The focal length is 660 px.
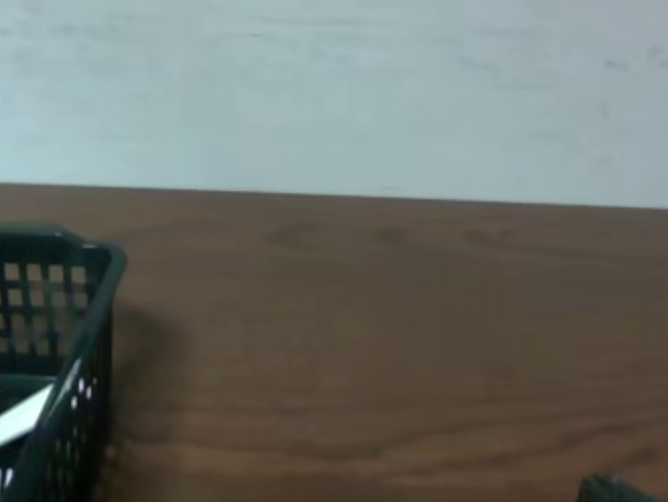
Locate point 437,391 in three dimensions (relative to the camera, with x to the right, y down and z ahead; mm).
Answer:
(58, 81, 384)

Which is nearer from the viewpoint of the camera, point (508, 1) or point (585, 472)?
point (585, 472)

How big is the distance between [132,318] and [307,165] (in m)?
0.244

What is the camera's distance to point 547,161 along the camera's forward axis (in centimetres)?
62.2

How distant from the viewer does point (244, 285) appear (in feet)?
1.538

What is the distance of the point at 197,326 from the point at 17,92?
291mm

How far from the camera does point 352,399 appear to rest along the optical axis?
1.218 ft

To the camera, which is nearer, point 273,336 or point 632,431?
point 632,431

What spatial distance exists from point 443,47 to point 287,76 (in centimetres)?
13.1

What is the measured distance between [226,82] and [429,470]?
36.8cm

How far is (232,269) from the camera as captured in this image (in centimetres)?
48.8

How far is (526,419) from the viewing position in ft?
1.214

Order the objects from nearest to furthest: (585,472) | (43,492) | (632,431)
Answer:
(43,492) → (585,472) → (632,431)

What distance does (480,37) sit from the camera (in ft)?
1.845

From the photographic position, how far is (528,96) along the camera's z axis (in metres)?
0.590

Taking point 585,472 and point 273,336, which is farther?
point 273,336

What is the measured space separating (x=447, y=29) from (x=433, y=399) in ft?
1.051

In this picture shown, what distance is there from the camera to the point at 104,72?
0.544 m

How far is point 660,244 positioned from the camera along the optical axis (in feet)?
1.902

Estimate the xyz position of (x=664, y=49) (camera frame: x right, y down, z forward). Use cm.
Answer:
(26.9, -16.5, 58.2)

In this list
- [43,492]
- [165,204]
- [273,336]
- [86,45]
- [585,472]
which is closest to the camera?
[43,492]

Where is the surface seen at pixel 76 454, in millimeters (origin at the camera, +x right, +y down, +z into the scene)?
(-113, 89, 274)

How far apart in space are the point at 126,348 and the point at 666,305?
37.4 cm
